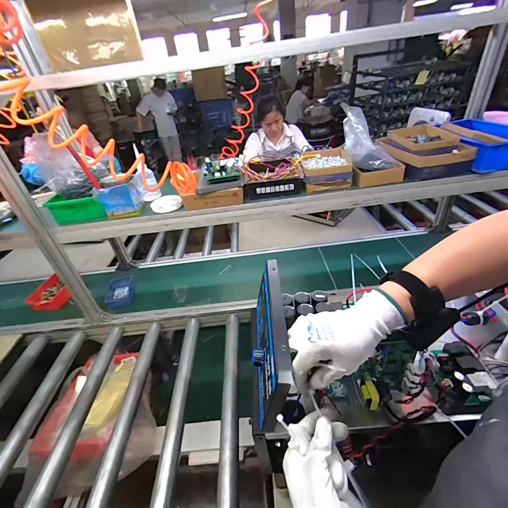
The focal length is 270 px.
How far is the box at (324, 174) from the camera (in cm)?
89.3
